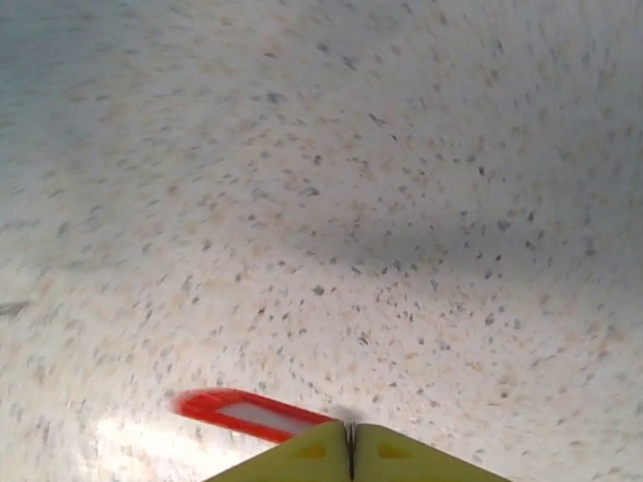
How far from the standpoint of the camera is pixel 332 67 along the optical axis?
0.196 metres

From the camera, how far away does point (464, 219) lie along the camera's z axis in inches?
7.34

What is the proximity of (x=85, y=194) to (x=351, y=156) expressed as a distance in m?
0.105

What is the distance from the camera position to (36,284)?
0.209 m

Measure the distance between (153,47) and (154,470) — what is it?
0.536 feet

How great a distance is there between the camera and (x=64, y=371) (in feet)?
0.675

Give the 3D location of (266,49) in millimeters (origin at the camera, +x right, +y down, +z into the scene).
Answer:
(-21, -72, 199)

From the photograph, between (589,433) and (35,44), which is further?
(35,44)

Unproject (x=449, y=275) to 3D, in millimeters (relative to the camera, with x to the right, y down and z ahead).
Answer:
(46, 13, 186)

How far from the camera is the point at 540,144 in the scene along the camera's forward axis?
18.4 cm

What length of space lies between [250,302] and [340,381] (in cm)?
4.5

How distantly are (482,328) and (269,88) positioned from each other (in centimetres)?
11.9

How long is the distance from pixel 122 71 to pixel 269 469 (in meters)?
0.180

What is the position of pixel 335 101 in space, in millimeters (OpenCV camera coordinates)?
(5, -52, 195)

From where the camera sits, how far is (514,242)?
0.602ft

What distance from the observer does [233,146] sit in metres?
0.200

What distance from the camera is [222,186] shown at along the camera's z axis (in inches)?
7.86

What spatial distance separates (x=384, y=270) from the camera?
0.622 ft

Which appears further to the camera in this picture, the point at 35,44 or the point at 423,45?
the point at 35,44

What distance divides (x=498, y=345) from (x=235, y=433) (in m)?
0.103
